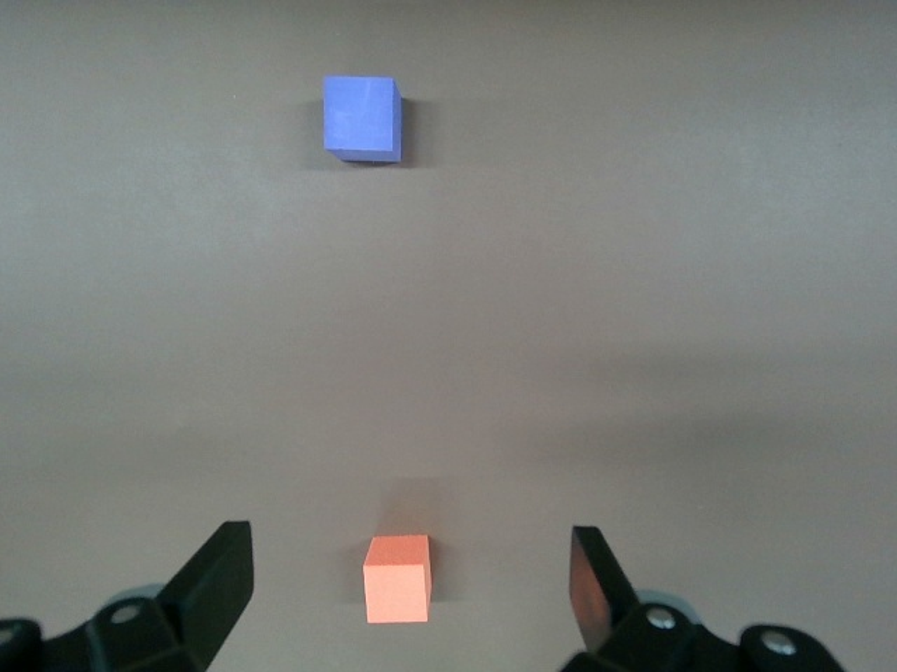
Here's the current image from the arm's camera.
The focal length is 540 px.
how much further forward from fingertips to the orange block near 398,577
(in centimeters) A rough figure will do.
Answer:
35 cm
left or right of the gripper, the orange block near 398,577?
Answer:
left
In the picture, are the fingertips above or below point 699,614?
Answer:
above
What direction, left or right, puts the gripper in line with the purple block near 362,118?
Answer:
left
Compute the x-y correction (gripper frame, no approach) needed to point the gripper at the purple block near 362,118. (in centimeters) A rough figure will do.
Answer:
left by 6 cm, up by 21 cm
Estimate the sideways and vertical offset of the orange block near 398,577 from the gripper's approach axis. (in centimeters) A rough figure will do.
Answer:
left by 4 cm, down by 22 cm
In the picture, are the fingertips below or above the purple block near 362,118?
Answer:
below
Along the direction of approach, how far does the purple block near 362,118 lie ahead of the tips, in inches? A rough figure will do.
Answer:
13 in
